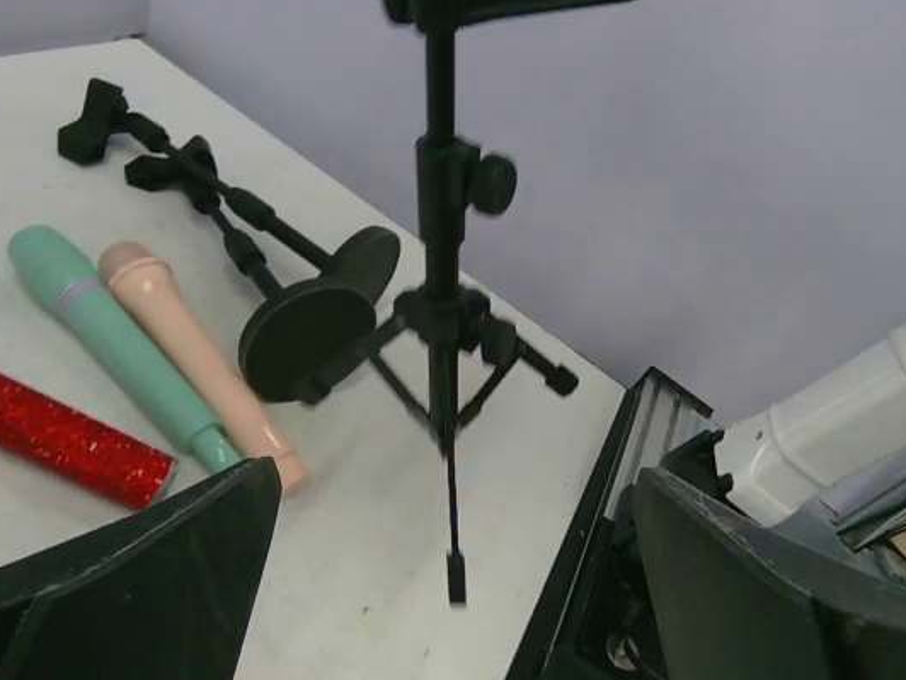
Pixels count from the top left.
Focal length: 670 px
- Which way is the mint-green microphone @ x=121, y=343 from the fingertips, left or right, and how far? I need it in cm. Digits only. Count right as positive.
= -24.1
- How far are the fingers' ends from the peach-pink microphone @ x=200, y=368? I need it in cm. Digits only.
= 37.9
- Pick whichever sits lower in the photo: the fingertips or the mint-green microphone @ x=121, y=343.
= the fingertips
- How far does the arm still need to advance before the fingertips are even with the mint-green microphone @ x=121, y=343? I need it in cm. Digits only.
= 23.5
